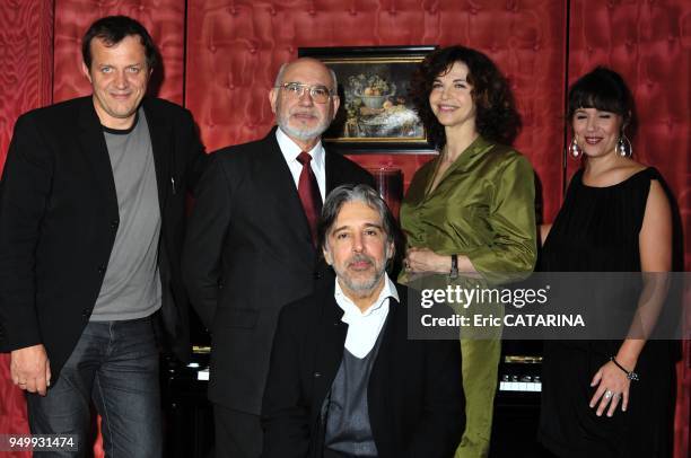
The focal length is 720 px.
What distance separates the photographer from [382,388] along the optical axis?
2072 millimetres

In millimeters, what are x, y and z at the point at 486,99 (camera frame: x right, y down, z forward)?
(512, -471, 2633)

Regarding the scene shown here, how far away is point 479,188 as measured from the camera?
2.49 meters

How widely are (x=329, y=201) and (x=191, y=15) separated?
215cm

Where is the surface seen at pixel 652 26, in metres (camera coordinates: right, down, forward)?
(1.51, -1.00, 3.57)

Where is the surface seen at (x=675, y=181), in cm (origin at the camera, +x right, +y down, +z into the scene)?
(163, -24, 356)

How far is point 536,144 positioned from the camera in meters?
3.77

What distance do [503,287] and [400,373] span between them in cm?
116

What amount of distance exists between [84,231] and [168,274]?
346 mm

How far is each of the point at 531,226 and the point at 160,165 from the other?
1.30 metres

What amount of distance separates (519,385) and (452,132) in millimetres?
1133

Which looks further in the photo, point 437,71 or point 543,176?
point 543,176

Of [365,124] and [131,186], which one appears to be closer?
[131,186]

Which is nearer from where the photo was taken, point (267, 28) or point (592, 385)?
point (592, 385)

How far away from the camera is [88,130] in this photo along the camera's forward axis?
2438 mm

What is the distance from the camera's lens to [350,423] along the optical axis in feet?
6.84

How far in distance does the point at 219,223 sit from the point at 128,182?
0.38 meters

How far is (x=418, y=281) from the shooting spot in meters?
2.58

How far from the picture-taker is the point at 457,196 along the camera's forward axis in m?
2.53

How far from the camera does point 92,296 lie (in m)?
2.39

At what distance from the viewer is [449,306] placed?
247 cm
